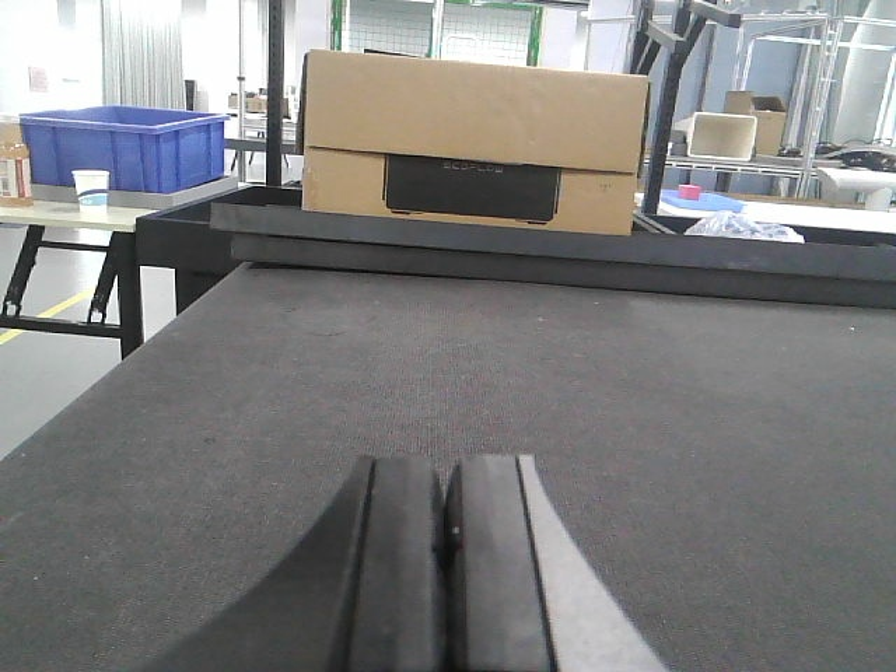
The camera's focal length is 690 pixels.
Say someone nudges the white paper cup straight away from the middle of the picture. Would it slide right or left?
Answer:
left
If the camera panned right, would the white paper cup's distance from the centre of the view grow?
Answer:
yes
